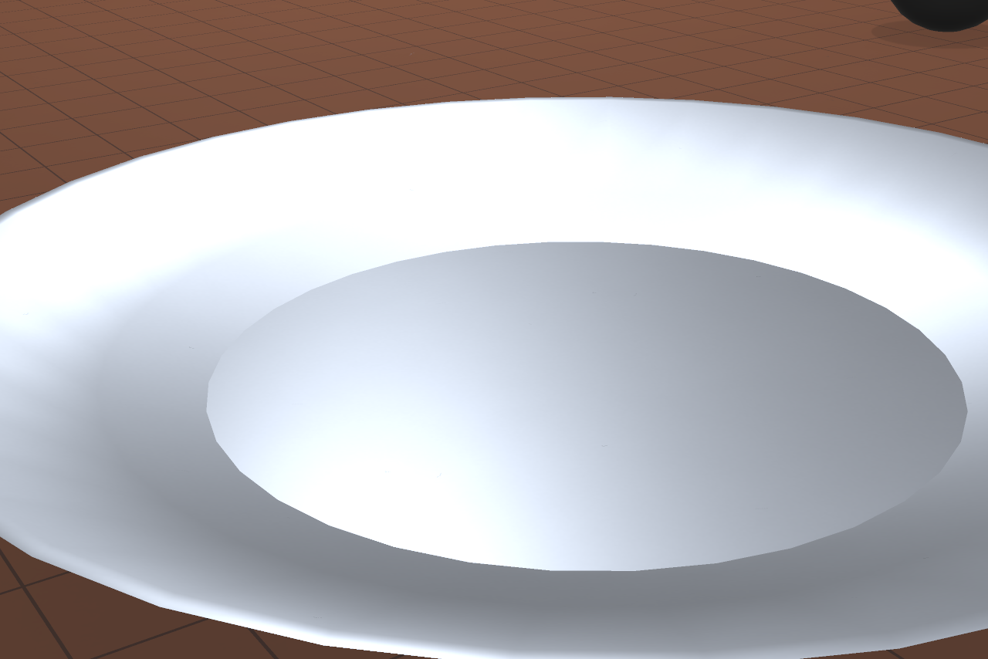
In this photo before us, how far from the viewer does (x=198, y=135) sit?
1.414ft

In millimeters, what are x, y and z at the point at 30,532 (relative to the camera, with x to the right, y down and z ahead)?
(-57, 25, 179)

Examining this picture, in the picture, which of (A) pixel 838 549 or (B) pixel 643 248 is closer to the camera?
(A) pixel 838 549

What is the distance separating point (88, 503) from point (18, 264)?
0.297ft

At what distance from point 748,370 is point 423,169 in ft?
0.366

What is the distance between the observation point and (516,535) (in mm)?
215

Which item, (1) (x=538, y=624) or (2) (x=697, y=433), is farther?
(2) (x=697, y=433)

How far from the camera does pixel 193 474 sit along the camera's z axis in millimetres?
228

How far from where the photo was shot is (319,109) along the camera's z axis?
45.6 cm

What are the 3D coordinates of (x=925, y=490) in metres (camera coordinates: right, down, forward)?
(0.066, 0.025, 0.225)

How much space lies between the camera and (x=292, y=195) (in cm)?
33.1

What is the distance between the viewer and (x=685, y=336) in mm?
281

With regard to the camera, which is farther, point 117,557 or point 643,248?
point 643,248

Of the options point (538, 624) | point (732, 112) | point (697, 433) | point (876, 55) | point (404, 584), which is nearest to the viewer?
point (538, 624)

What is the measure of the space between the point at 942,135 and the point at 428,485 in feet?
0.547

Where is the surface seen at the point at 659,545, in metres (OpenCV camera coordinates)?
(0.024, 0.031, 0.212)

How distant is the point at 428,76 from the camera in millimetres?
494

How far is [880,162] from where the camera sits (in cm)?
33.1

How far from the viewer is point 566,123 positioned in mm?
360

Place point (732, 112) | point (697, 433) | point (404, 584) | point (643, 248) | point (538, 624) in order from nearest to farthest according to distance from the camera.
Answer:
point (538, 624), point (404, 584), point (697, 433), point (643, 248), point (732, 112)

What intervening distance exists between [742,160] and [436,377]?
115 millimetres

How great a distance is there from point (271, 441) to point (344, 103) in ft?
0.774

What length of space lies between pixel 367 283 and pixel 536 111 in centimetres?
7.9
